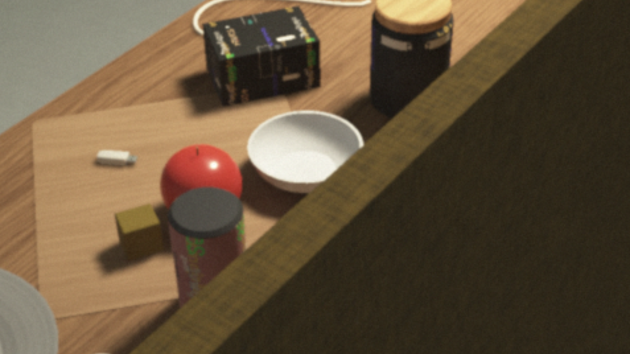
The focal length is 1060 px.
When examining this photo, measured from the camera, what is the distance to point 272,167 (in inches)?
44.71

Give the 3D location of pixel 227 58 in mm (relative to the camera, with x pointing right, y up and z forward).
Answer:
(-98, 134, 1190)

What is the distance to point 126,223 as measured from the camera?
102.0 cm

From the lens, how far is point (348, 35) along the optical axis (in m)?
1.347

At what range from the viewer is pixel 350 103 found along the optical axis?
123.4 cm

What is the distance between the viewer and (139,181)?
1.129m

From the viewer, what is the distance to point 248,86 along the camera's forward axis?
1.223m

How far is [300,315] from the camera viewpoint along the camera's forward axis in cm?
36.2

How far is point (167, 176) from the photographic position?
103.8 cm

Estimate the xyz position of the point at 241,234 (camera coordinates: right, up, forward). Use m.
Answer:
(-0.064, -0.050, 0.914)

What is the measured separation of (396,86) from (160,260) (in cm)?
33.3

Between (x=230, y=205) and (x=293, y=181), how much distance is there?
0.537 ft

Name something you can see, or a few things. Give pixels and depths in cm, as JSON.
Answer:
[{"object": "can", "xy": [204, 237], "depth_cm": 88.9}, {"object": "bowl", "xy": [301, 148], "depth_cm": 116.0}, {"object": "jar", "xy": [408, 45], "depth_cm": 113.5}]
